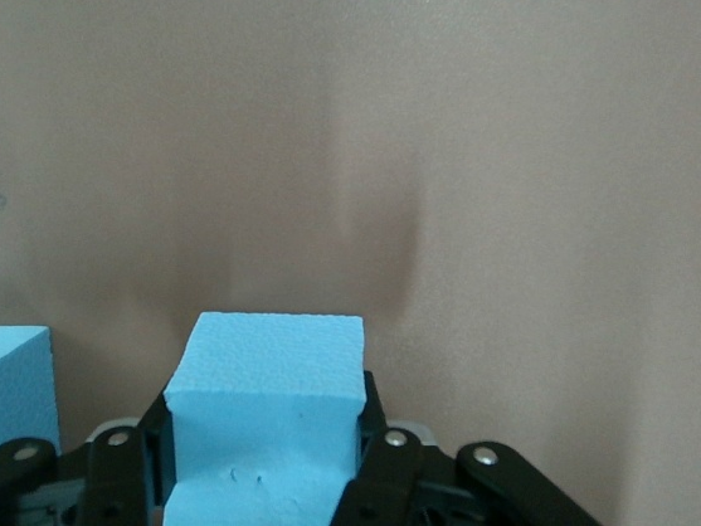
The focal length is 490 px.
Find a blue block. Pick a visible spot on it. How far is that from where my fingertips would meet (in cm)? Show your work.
Where the fingertips would meet: pixel (271, 413), depth ~ 16.4 cm
Blue block: pixel (266, 390), depth ~ 12.4 cm
Forward = object depth - fingertip depth = 12.4 - 16.4 = -4.0 cm
Right of the fingertips ~ 0.1 cm
Down from the fingertips ~ -2.1 cm
Distance = sqrt(forward**2 + right**2 + down**2) = sqrt((-4.0)**2 + 0.1**2 + (-2.1)**2) = 4.5 cm
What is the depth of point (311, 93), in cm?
17.4
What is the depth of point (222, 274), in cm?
18.4
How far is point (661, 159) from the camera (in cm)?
17.2
